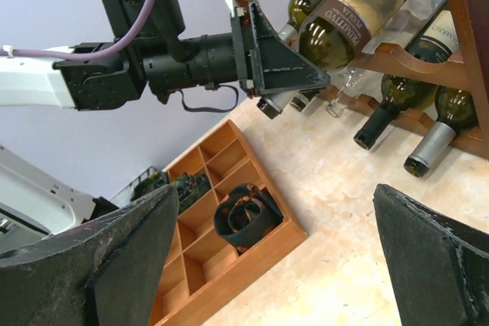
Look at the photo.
<question>Could you estimate how far the wooden compartment tray at x=192, y=269 is from the camera in cm? Roughly is fine. Just the number.</question>
<answer>49</answer>
<question>What's the left-right separation from the fingertips to the wooden compartment tray at x=192, y=269 in cm? Roughly is fine.</question>
<answer>14 to the left</answer>
<question>The bottle at x=457, y=121 is how far from the camera in cm? Roughly is fine. Just the number.</question>
<answer>39</answer>
<question>For the brown label at x=335, y=11, what's the left/right correction for the gripper in cm? Roughly is fine.</question>
<answer>6 to the right</answer>
<question>Is the target, the bottle at x=457, y=121, left or right of where the fingers are?</question>
<answer>right</answer>
<question>What's the along-axis gap between the gripper tips and the brown label at x=335, y=11 in cm? Roughly is fine. Just the number.</question>
<answer>26</answer>
